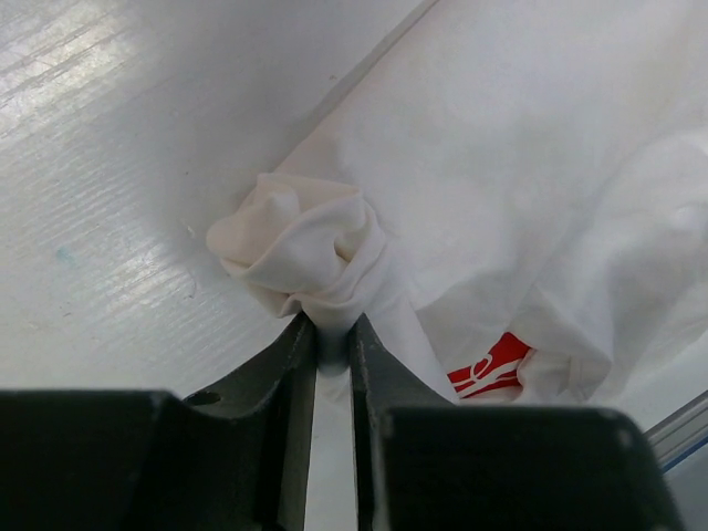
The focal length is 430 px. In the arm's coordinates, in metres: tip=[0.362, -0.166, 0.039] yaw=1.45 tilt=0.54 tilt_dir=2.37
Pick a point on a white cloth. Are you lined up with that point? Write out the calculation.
White cloth: at (305, 243)
Spot straight below the gripper: (335, 319)
Offset right in the image: about -0.008 m
Offset up in the image: about 0.027 m
Image right, in the arm's axes = (cos(yaw), sin(yaw)) = (cos(1.45), sin(1.45)) = (0.121, 0.993)
Image up, in the arm's axes = (-sin(yaw), cos(yaw)) = (-0.993, 0.121)
Move = offset right * image right + offset up * image up = -0.008 * (0.121, 0.993) + 0.027 * (-0.993, 0.121) = (-0.028, -0.005) m
Goal = tip + move = (0.362, -0.166) + (-0.028, -0.005) = (0.334, -0.171) m
Length of the move = sqrt((-0.028)^2 + (-0.005)^2) = 0.028 m
Lined up (within 0.02 m)? 0.028 >= 0.02, so no
